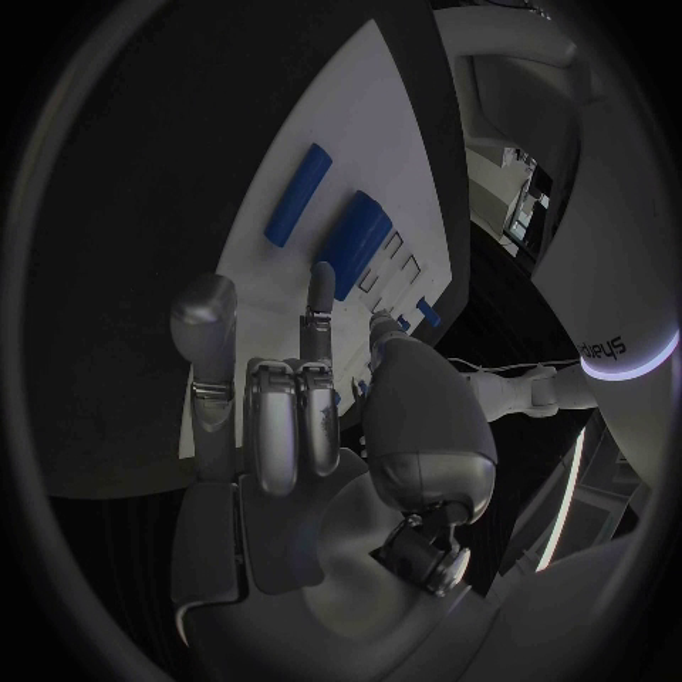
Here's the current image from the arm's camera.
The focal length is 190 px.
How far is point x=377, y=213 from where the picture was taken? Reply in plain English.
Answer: Roughly 10.9cm from the viewpoint.
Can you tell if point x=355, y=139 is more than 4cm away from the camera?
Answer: Yes
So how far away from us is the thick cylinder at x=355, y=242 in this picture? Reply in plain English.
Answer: Approximately 11.6cm.
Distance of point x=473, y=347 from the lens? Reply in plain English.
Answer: About 114.6cm.
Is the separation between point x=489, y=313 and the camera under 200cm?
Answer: Yes
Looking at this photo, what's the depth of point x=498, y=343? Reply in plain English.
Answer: Somewhere near 103.8cm.
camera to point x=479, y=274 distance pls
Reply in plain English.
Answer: Roughly 108.7cm from the viewpoint.
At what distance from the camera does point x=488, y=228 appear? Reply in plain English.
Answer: Depth: 102.2cm.
